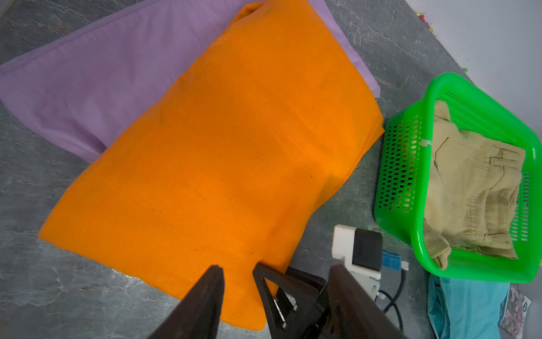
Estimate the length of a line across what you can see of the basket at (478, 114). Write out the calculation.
True span ≈ 26.3 cm
Opposite edges: (453, 277), (471, 84)
Apparent span = √((471 − 453)² + (277 − 84)²) = 194 px
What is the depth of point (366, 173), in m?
0.333
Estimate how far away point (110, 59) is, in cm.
20.3
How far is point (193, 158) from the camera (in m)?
0.189
